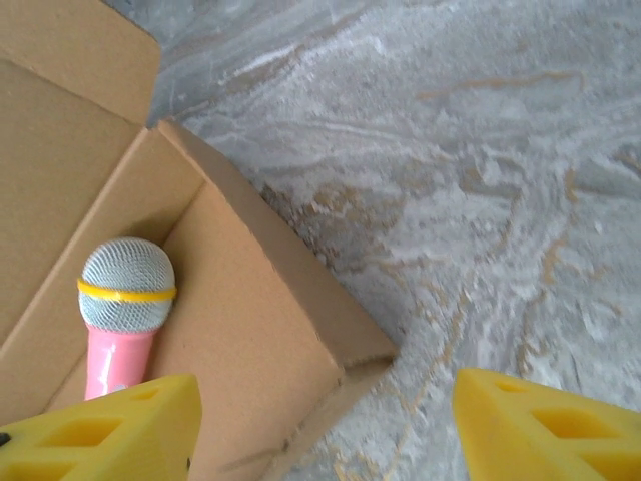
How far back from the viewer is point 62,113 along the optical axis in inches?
7.05

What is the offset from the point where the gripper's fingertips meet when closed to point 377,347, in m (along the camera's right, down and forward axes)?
(0.021, 0.008, 0.065)

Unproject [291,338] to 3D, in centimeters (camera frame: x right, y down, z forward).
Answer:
(-1.5, 4.9, 19.7)

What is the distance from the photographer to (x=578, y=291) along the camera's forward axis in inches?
5.63

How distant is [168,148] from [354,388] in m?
0.160

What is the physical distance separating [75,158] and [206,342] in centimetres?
11.9

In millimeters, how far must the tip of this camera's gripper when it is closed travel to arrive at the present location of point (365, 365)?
55

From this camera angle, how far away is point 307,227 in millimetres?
208

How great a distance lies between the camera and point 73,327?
25.0 cm

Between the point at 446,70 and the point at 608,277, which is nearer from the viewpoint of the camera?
the point at 608,277

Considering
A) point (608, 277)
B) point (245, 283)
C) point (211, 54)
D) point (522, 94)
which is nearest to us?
point (608, 277)

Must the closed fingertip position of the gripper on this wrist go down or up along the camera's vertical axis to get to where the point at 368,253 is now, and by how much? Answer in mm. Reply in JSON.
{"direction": "up", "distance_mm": 30}

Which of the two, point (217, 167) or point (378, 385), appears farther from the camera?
point (217, 167)

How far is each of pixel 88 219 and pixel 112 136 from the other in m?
0.050

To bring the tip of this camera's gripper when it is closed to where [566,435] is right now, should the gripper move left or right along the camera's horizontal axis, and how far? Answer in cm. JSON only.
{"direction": "right", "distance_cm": 4.5}

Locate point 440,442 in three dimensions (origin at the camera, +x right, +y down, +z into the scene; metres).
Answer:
(0.048, 0.082, 0.158)

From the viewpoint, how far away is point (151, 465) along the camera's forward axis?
7.0 cm

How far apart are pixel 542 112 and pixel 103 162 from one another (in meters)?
0.209

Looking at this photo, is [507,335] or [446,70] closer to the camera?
[507,335]

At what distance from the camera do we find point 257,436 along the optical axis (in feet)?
0.647

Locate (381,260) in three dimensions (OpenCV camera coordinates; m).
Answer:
(0.028, 0.009, 0.185)

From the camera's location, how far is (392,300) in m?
0.179

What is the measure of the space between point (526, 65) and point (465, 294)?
0.332 feet

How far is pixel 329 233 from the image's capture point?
201mm

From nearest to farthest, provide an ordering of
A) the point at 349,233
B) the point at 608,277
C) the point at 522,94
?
the point at 608,277, the point at 522,94, the point at 349,233

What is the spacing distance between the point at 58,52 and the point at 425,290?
187 mm

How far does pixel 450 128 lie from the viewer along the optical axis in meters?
0.178
